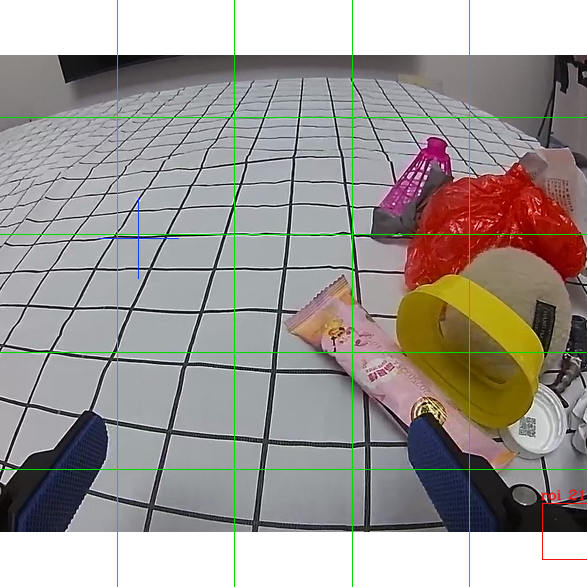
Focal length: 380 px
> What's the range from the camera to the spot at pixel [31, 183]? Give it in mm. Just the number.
382
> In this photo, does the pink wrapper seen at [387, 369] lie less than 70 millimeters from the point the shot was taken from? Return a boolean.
False
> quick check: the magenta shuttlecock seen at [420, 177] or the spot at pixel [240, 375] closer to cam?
spot at pixel [240, 375]
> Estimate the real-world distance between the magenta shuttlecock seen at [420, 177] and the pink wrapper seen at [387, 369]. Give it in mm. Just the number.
150
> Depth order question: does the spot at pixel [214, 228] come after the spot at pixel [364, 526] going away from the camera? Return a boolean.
True
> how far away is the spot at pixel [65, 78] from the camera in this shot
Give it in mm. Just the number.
1171
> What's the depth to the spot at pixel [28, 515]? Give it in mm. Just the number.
52
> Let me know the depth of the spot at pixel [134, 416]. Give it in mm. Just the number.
167
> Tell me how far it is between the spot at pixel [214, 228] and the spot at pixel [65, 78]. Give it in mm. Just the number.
1532
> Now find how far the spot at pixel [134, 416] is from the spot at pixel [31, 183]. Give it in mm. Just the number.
396
